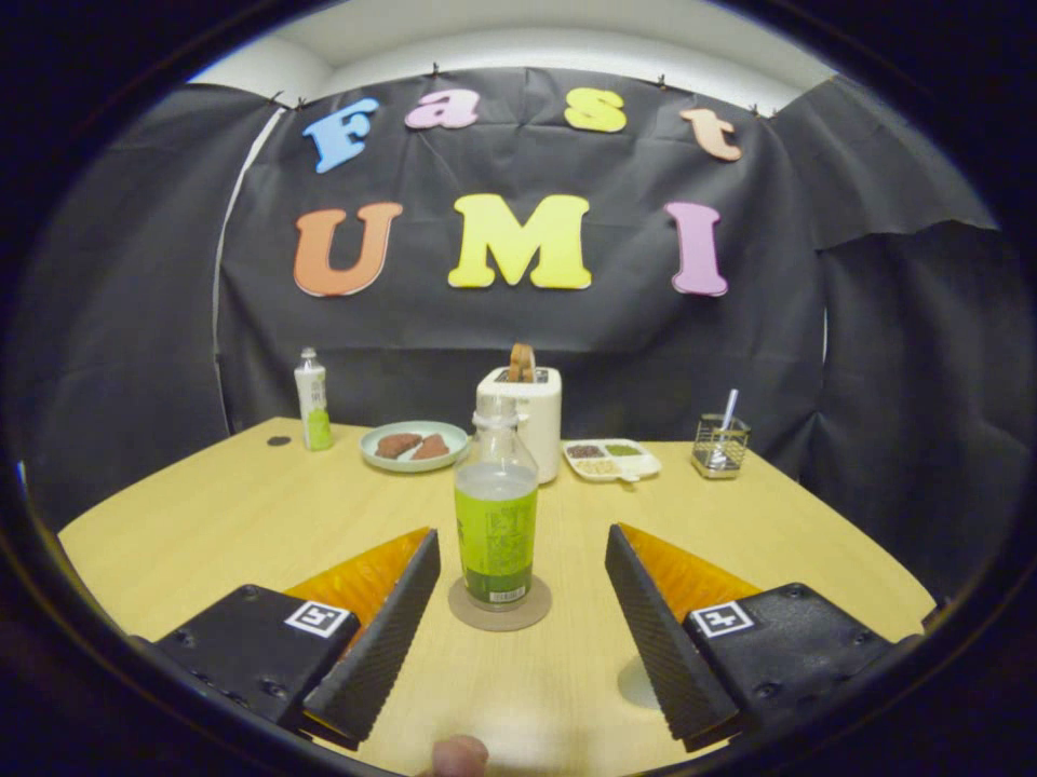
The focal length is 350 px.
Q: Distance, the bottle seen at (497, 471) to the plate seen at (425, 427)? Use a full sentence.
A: The bottle seen at (497, 471) and the plate seen at (425, 427) sit about 52.8 cm from each other.
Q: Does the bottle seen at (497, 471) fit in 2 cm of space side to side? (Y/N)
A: N.
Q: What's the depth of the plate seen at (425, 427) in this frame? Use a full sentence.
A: The z-distance from the camera to the plate seen at (425, 427) is 71.3 cm.
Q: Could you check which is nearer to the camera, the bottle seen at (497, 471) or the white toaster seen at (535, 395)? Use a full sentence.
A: Of the bottle seen at (497, 471) and the white toaster seen at (535, 395), the one in front from the camera's view is the bottle.
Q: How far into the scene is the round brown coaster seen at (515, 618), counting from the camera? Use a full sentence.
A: The round brown coaster seen at (515, 618) has a depth from the camera of 23.9 cm.
